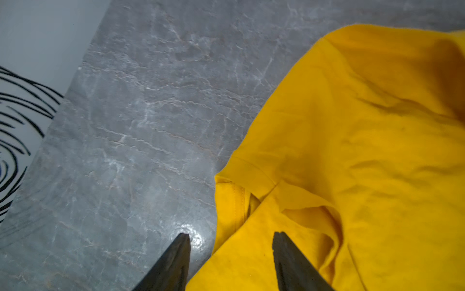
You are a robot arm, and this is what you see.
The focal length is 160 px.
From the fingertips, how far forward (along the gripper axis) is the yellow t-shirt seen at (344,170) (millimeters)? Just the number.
54
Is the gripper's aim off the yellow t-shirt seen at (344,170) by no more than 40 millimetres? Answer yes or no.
no
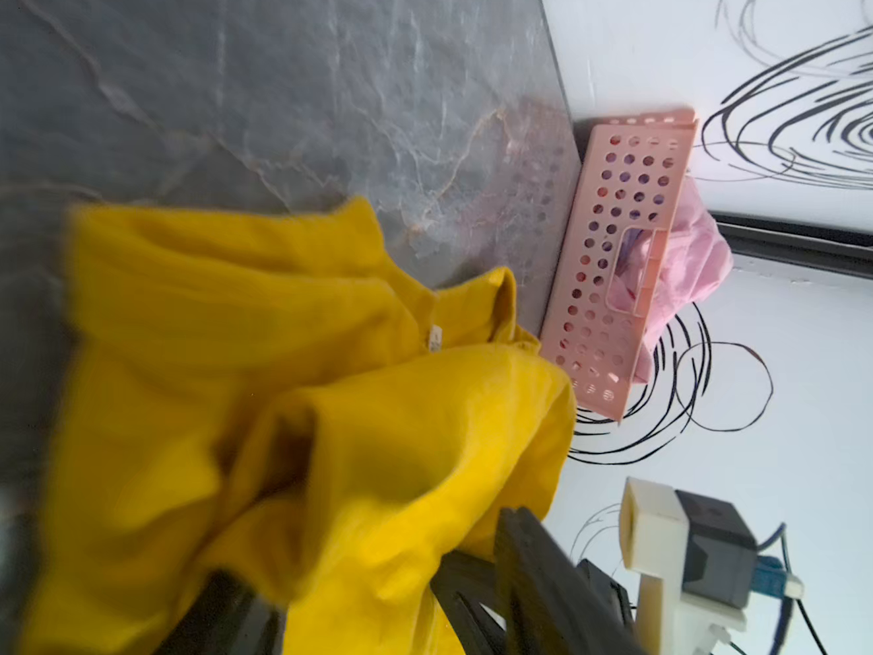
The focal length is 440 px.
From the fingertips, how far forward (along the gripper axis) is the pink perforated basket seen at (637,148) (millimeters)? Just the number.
324
